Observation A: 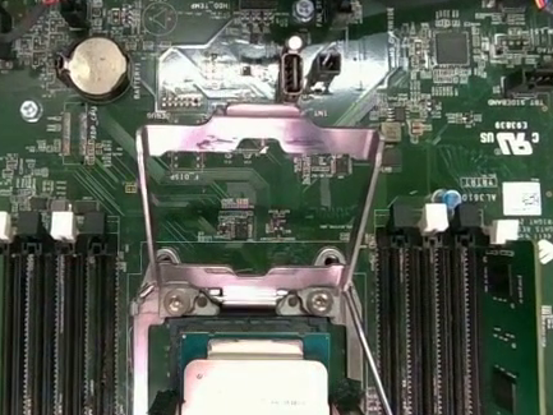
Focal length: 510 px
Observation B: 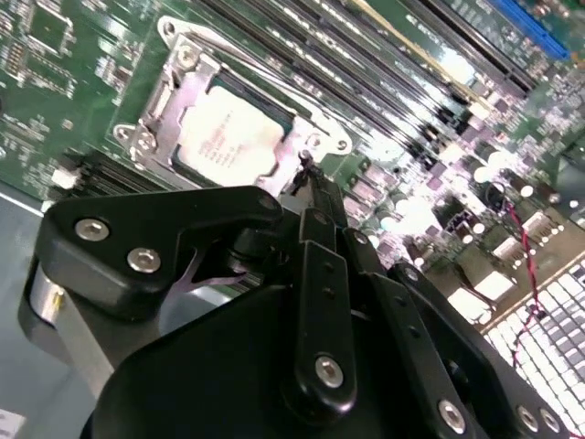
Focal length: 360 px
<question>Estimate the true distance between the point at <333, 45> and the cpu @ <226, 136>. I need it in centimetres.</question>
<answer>6.3</answer>
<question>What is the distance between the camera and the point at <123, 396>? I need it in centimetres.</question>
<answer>5.3</answer>
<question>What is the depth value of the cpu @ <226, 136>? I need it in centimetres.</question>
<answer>17.4</answer>
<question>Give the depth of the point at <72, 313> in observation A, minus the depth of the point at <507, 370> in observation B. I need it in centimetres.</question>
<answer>7.1</answer>
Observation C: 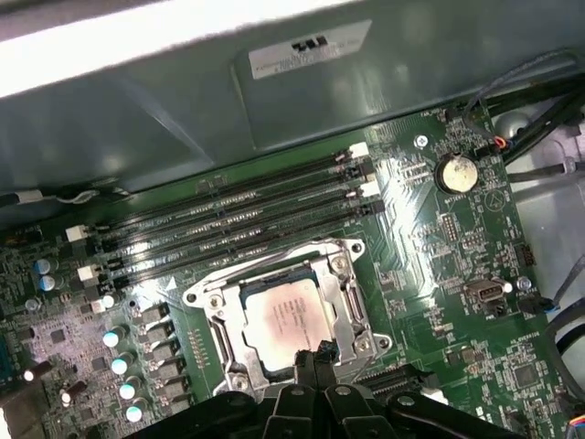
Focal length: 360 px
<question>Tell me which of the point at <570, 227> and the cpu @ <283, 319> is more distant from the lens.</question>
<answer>point at <570, 227></answer>
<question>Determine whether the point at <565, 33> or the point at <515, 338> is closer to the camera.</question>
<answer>point at <565, 33></answer>
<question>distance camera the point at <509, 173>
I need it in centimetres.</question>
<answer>22.2</answer>
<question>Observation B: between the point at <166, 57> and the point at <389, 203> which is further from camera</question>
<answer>point at <389, 203></answer>
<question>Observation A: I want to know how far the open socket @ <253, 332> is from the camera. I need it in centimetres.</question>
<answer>15.9</answer>
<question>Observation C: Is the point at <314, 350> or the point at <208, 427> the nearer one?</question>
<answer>point at <208, 427></answer>
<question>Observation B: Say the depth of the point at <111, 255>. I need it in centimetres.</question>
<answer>7.1</answer>
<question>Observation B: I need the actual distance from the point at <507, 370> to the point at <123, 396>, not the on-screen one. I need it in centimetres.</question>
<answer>9.1</answer>
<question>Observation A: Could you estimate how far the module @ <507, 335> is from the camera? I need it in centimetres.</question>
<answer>16.0</answer>
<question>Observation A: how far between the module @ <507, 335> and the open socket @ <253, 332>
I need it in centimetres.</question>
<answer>7.7</answer>
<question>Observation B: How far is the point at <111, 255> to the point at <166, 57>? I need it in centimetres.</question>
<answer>12.5</answer>
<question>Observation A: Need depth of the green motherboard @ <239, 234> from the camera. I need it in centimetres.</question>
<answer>17.3</answer>
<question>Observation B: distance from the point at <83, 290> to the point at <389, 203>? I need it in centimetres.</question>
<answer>16.0</answer>
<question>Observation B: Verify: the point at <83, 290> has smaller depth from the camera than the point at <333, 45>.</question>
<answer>Yep</answer>
